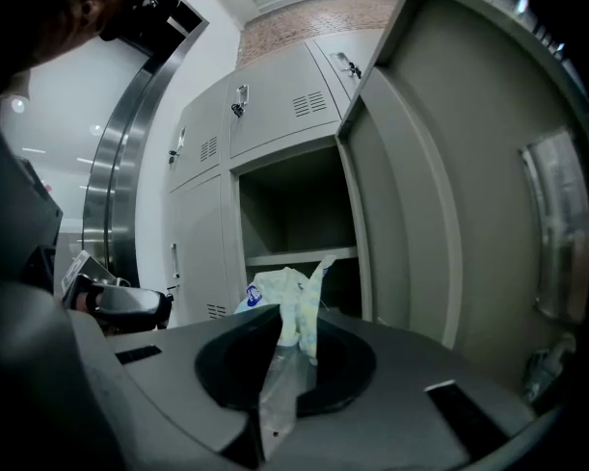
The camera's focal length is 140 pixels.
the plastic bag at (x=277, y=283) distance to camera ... 135 mm.
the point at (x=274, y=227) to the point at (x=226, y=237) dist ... 283 mm.
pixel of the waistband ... Not in view.
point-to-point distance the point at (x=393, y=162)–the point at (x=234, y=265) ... 324 mm.
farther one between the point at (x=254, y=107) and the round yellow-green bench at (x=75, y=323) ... Can't see any round yellow-green bench.
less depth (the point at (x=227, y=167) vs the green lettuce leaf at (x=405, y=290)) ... Not in the image.
